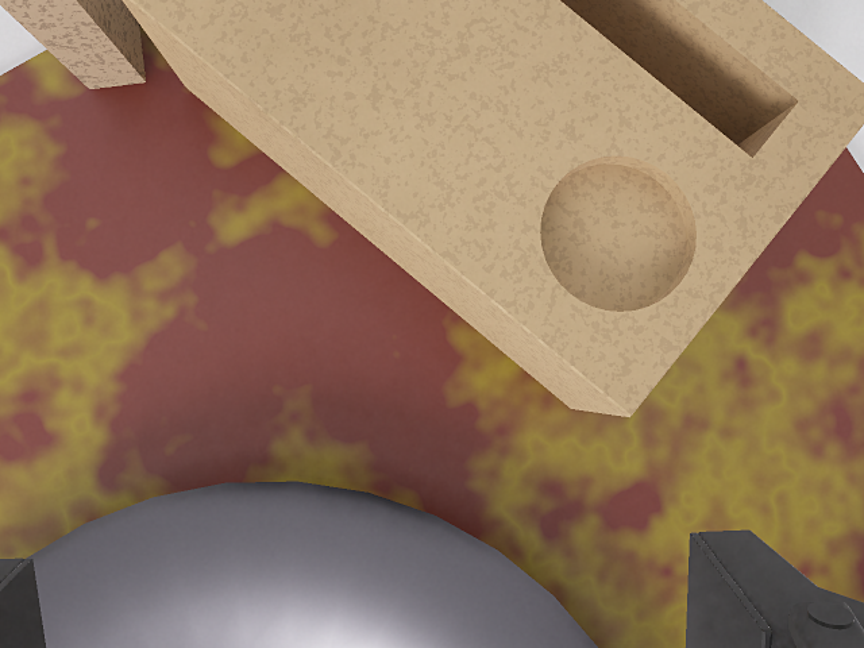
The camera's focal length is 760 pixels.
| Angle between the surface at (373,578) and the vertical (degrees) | 80 |
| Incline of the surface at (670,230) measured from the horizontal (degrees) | 0 |
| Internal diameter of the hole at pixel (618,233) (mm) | 34 |
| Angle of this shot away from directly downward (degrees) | 5 |
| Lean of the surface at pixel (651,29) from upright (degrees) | 0 |
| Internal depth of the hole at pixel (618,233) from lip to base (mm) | 6 |
